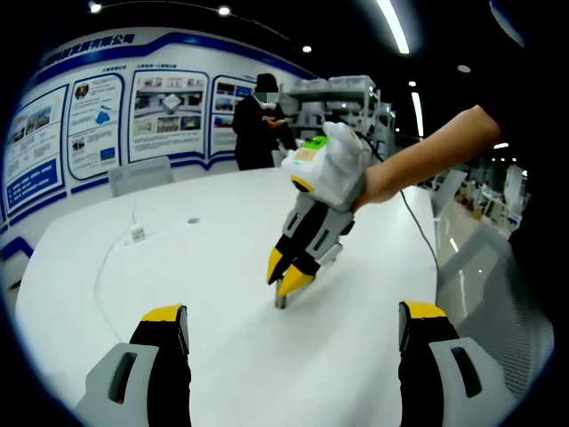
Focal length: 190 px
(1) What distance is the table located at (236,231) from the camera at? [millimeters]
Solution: approx. 452 millimeters
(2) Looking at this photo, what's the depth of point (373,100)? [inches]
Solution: approx. 85.1 inches
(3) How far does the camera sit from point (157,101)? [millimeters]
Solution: approx. 1324 millimeters
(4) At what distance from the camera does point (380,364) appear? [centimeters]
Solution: approx. 16.0 centimeters
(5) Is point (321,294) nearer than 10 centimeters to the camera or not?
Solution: no
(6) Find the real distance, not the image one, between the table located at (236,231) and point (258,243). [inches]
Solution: approx. 3.0 inches
